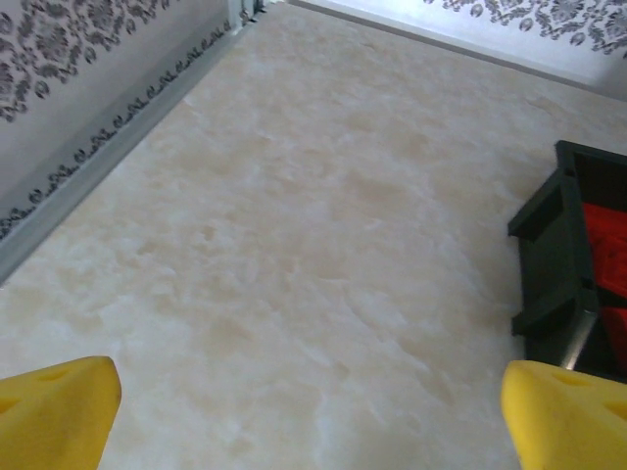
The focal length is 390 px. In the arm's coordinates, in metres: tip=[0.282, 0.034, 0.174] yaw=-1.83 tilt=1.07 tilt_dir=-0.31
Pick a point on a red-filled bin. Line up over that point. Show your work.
Red-filled bin: pixel (559, 257)
Where the gripper would land: (279, 454)
Gap right in the picture ~ 0.180 m
Gap up in the picture ~ 0.114 m
Picture right, in the arm's axes = (cos(yaw), sin(yaw)) = (cos(-1.83), sin(-1.83)) = (-0.256, -0.967)
Picture up, in the arm's axes = (-sin(yaw), cos(yaw)) = (0.967, -0.256)
Move = gap right * picture right + gap up * picture up = 0.180 * (-0.256, -0.967) + 0.114 * (0.967, -0.256) = (0.064, -0.203) m
New position = tip + move = (0.282, 0.034) + (0.064, -0.203) = (0.346, -0.169) m
Length of the move = sqrt(0.064**2 + (-0.203)**2) = 0.213 m
Lined up to begin with (within 0.02 m)? 0.213 >= 0.02, so no
